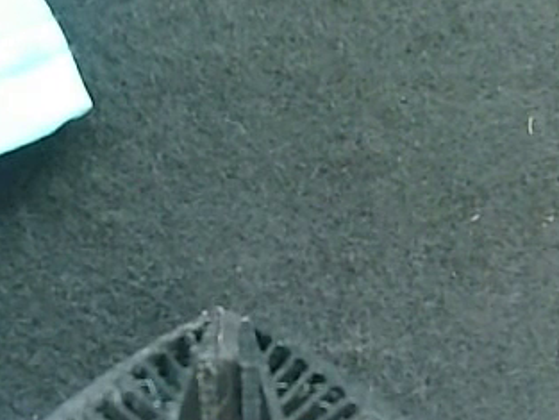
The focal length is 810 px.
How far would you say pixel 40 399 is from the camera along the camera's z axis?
15.6 centimetres

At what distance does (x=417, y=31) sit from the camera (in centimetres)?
16.0

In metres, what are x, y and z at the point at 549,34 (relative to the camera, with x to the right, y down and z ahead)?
(0.052, -0.034, 0.158)

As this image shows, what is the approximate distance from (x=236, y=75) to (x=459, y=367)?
70 millimetres

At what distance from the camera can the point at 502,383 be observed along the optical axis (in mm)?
152

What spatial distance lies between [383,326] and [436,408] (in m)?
0.02

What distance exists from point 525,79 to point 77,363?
4.04 inches

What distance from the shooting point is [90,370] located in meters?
0.16

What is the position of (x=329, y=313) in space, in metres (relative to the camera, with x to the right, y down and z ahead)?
(0.009, 0.020, 0.154)

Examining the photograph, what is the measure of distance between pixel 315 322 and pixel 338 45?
5.4 centimetres

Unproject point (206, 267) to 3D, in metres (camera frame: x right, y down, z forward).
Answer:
(-0.014, 0.011, 0.157)

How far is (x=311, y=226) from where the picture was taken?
15.5 centimetres

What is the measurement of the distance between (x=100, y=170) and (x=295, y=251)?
4.2cm

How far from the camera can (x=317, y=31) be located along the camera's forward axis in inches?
6.32

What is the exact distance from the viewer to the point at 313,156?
15.7cm

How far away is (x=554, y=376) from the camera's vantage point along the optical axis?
0.15 m

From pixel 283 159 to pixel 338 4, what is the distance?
0.108 feet

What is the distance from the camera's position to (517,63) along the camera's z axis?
158mm
